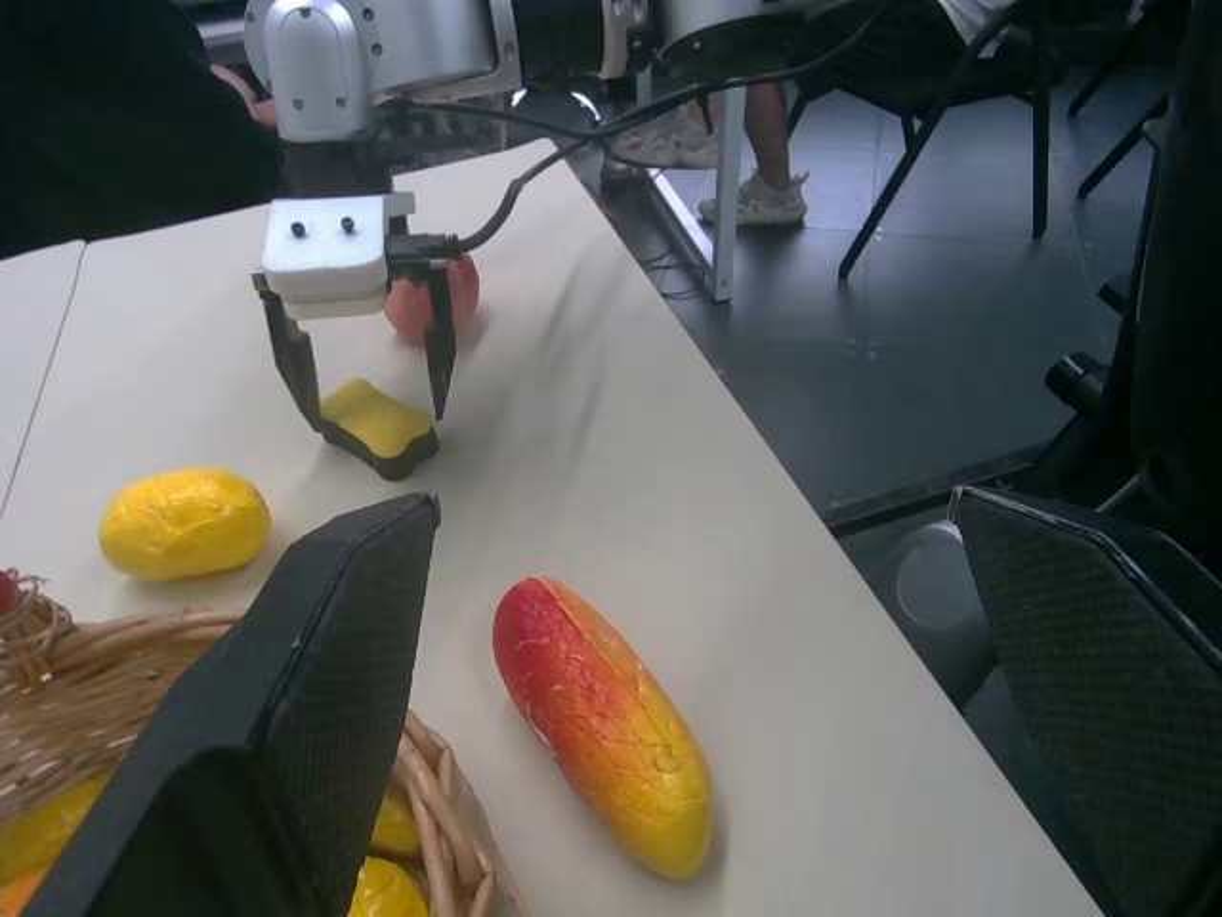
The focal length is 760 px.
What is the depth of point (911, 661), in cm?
31.7
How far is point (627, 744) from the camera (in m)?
0.252
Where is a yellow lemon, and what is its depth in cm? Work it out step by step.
Location: (197, 520)
Opposite edges: (99, 539), (266, 509)
Size in pixels = sqrt((266 - 99)**2 + (539 - 509)**2) = 170 px
True size ~ 7.7 cm
Distance from the camera = focal length * true size / size in pixels = 760 * 7.7 / 170 = 34.4 cm
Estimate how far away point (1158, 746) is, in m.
0.065
